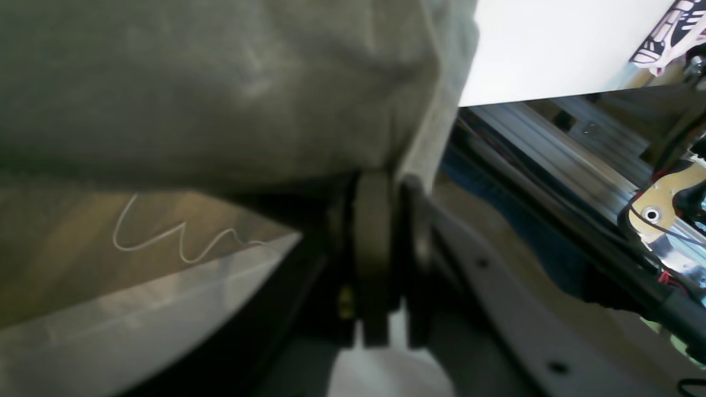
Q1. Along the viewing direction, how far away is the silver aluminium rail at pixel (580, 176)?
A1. approx. 760 millimetres

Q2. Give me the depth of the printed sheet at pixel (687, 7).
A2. approx. 539 millimetres

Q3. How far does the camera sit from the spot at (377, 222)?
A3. approx. 94 millimetres

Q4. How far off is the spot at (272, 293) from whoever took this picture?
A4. approx. 76 millimetres

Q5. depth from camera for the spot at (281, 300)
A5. approx. 73 millimetres

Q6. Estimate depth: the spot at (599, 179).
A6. approx. 743 millimetres

